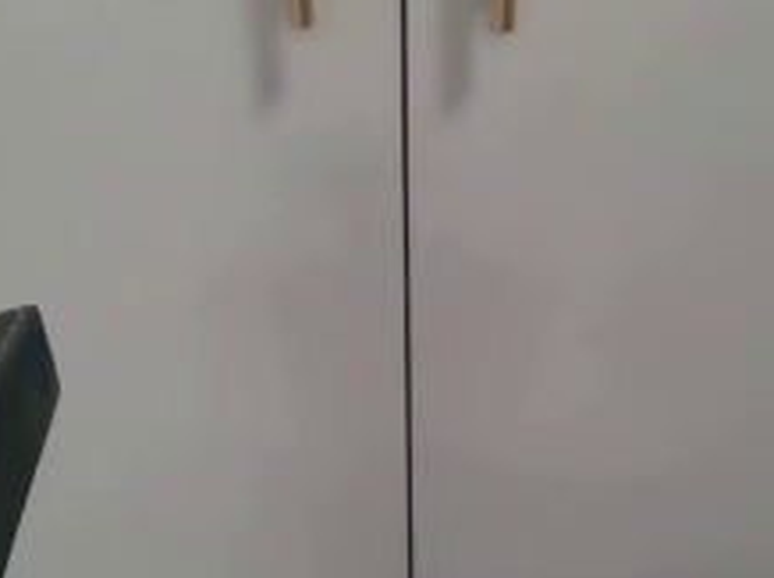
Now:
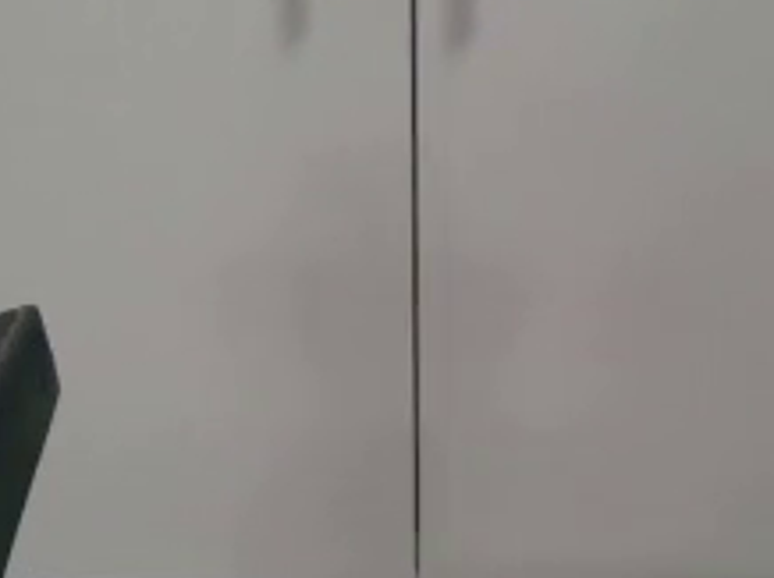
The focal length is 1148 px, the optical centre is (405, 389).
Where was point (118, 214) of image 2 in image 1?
[78, 285]
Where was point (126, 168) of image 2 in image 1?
[85, 235]
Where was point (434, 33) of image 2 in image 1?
[429, 90]
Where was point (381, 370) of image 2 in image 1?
[371, 448]
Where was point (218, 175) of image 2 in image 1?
[188, 243]
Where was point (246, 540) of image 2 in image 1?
out of view
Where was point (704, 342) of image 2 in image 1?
[727, 419]
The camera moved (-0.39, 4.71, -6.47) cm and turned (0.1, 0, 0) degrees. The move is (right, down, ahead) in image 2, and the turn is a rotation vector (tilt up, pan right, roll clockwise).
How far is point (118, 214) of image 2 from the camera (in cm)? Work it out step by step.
In image 1: (78, 285)
Lens distortion: small
Corrected for the turn = (78, 285) rotated by (-0.1, 0, 0) degrees = (78, 287)
Shift in y = 287 - 214 = 73 px
Pixels from centre = 287 - 389 = -102 px
Depth = (focal length × move down - pixels from centre × move ahead) / shift = (1148 × 4.71 - (-102) × (-6.47)) / 73 = (5407.08 - 659.94) / 73 = 4747.14 / 73 = 65.0 cm
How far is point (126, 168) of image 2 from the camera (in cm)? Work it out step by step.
In image 1: (85, 235)
Lens distortion: small
Corrected for the turn = (85, 235) rotated by (-0.1, 0, 0) degrees = (85, 237)
Shift in y = 237 - 168 = 69 px
Pixels from centre = 237 - 389 = -152 px
Depth = (focal length × move down - pixels from centre × move ahead) / shift = (1148 × 4.71 - (-152) × (-6.47)) / 69 = (5407.08 - 983.44) / 69 = 4423.64 / 69 = 64.1 cm
